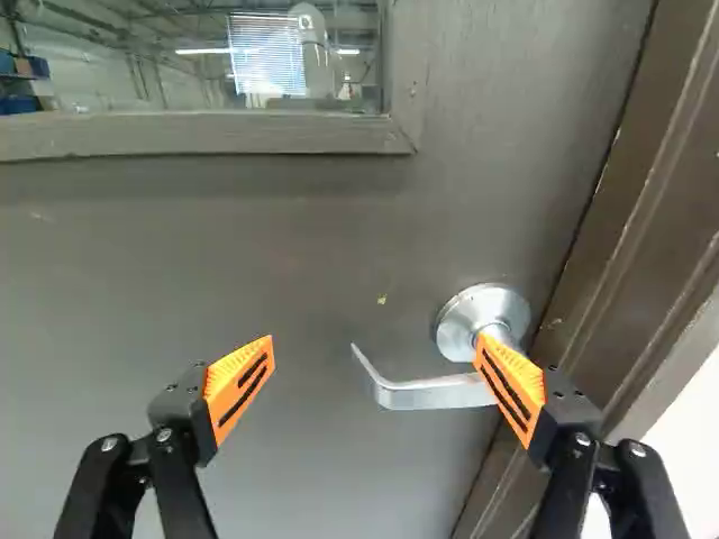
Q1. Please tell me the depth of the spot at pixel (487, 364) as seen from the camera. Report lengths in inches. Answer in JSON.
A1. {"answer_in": 6.5}

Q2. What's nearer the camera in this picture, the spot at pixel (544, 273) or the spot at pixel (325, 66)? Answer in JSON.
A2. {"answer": "spot at pixel (325, 66)"}

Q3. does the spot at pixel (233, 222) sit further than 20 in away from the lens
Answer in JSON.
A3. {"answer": false}

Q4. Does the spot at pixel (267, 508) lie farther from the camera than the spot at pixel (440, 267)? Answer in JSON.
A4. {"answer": true}

